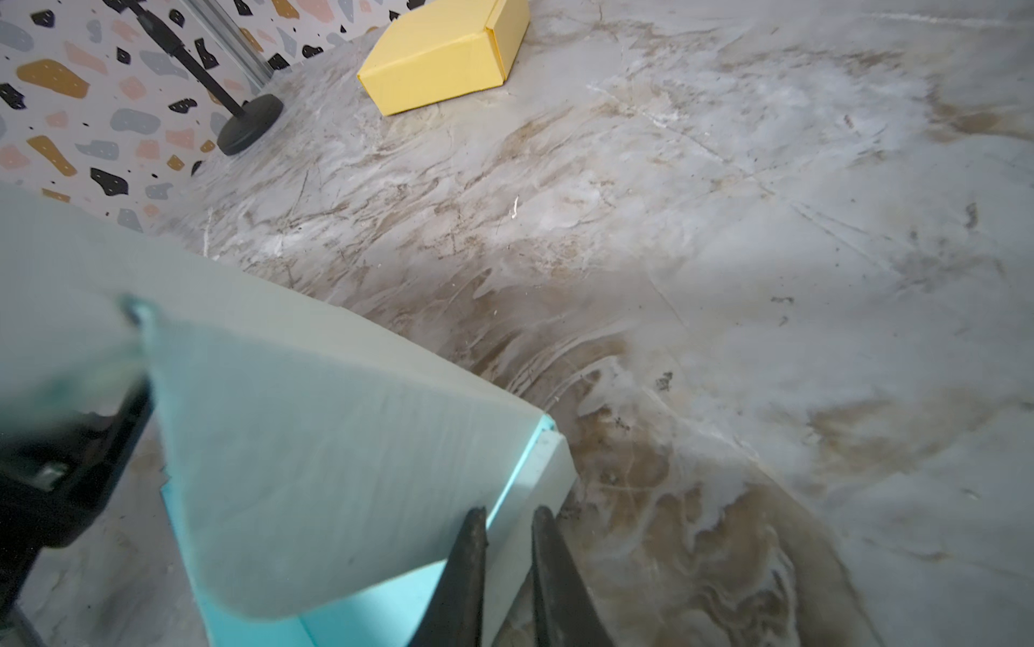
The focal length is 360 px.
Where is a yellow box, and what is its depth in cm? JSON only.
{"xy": [443, 55], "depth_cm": 32.1}
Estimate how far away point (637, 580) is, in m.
0.127
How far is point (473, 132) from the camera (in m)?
0.311
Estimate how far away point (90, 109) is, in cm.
53.0
